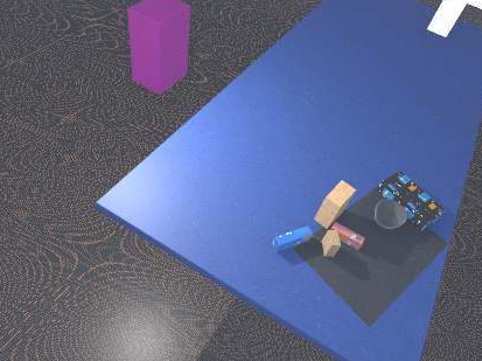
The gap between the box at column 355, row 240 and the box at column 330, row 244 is 1.9 cm.
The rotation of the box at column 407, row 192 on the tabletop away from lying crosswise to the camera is 54°.
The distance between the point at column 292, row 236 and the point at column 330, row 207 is 11.9 cm.
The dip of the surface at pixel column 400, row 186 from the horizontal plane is 1°.
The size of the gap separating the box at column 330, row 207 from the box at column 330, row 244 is 3.6 cm.
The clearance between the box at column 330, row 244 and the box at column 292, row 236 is 3.1 cm.
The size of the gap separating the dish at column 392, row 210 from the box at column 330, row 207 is 8.0 cm.
